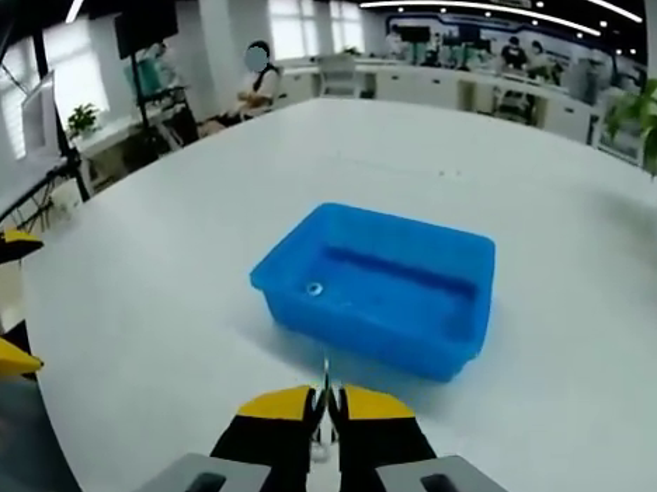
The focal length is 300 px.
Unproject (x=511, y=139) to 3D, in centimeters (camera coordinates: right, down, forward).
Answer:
(46.0, -26.6, 60.8)

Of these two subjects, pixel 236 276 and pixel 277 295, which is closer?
pixel 277 295

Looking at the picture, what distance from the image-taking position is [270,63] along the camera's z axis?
202.4 cm

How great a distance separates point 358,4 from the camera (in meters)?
4.760

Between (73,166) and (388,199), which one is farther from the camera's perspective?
(73,166)

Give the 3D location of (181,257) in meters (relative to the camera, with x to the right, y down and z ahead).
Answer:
(-0.178, 0.014, 0.330)

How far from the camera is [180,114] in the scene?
2125 mm

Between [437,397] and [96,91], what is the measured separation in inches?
184.43

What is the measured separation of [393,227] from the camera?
10.41 inches

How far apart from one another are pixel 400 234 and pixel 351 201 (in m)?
0.147

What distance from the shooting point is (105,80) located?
2.767 m

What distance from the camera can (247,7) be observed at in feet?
9.938

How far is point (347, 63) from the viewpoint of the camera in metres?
2.498

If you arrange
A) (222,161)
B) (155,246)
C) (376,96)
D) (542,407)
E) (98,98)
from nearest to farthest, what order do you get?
(542,407), (155,246), (222,161), (376,96), (98,98)

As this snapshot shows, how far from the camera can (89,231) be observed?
0.413m

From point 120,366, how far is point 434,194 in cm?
43.3

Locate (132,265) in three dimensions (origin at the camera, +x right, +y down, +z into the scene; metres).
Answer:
(-0.252, 0.026, 0.324)

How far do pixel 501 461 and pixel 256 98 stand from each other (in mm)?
2439

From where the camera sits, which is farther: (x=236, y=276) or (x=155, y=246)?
(x=155, y=246)

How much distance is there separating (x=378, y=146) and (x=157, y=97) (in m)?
1.559

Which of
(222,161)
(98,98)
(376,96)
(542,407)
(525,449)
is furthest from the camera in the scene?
(98,98)

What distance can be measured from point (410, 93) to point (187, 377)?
271.3 centimetres

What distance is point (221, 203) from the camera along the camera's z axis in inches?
16.85
